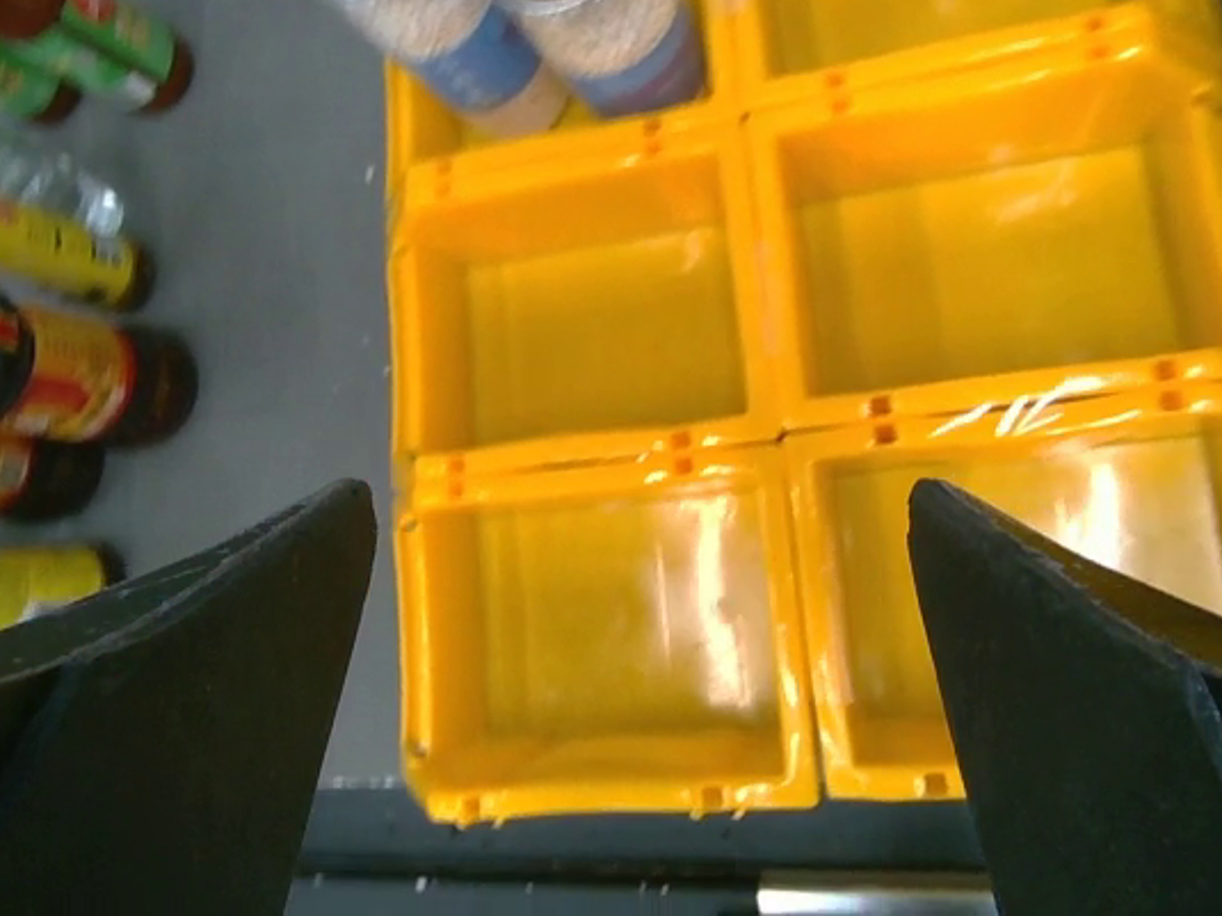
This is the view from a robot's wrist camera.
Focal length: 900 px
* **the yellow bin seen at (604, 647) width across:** 0.118m
